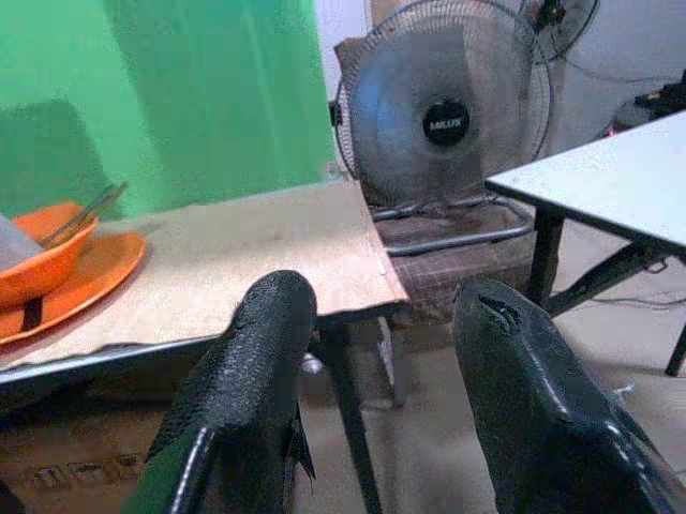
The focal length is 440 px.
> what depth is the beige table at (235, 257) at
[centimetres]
approximately 48.6 cm
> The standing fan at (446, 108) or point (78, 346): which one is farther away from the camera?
the standing fan at (446, 108)
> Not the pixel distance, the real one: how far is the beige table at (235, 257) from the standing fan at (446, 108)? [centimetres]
approximately 57.4 cm
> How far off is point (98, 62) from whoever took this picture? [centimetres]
approximately 51.0 cm
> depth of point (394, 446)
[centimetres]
approximately 95.7 cm
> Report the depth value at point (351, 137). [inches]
approximately 36.6 in
